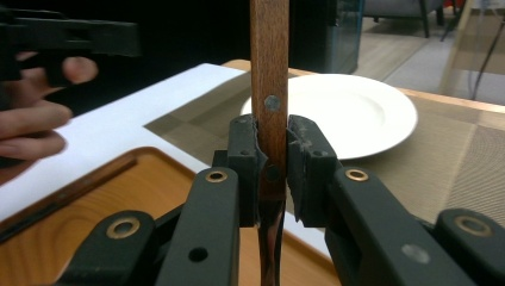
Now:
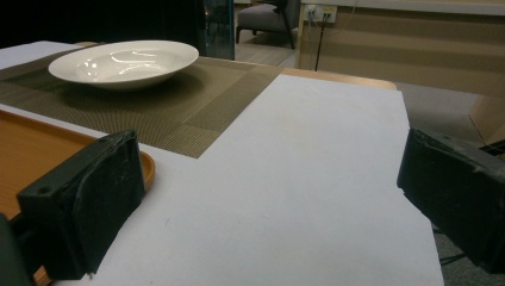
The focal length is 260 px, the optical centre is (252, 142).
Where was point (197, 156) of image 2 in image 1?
out of view
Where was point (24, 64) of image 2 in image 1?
[200, 98]
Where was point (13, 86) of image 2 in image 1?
[201, 132]
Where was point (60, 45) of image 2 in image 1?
[222, 70]
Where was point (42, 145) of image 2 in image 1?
hidden
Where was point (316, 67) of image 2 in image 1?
[482, 70]
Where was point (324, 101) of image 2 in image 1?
out of view
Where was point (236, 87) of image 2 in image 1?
[476, 159]
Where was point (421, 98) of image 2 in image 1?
out of view
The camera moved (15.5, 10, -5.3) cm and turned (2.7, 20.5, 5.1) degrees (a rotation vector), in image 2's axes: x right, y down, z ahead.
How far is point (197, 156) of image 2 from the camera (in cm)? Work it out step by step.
Match in image 1: out of view, so can't triangulate
Depth by eye: about 24.9 cm
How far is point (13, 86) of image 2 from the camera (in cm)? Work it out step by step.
Match in image 1: (201, 132)
Lens distortion: small
Corrected for the turn = (201, 132) rotated by (-2.7, -20.5, -5.1) degrees = (92, 154)
Disparity in x = 92 - 13 = 79 px
Pixels from centre = 92 - 252 = -160 px
Depth = (focal length * move right - pixels from centre * move ahead) / disparity = (260 * 15.5 - (-160) * (-5.3)) / 79 = (4030 - 848) / 79 = 3182 / 79 = 40.3 cm
